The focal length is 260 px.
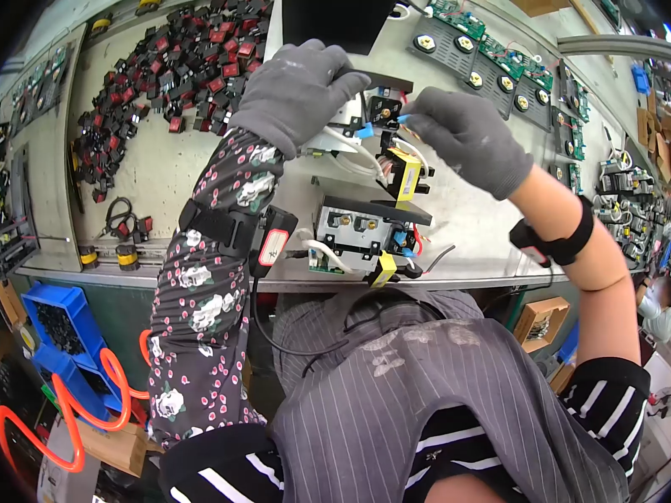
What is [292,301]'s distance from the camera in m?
0.506

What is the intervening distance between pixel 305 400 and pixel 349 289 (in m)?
0.262

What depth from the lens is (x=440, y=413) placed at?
0.488 ft

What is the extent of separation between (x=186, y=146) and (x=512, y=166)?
512mm

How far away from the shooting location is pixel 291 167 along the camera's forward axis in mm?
389

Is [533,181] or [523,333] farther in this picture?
[523,333]

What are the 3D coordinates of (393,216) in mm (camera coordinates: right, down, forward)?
(65, -40, 285)

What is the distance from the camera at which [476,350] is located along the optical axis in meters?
0.214

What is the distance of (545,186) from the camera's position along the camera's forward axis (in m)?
0.171

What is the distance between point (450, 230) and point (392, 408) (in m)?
0.369

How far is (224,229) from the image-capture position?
18.6 cm

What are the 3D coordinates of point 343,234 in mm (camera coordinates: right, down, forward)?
(9, -20, 302)

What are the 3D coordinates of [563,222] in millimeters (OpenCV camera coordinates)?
(218, -31, 174)

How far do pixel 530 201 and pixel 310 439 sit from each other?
275mm

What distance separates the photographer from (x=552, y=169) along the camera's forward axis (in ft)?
1.359

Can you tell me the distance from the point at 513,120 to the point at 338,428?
58.9 cm

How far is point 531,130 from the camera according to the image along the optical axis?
1.312 feet

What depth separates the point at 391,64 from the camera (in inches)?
13.08

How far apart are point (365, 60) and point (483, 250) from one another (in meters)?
0.439
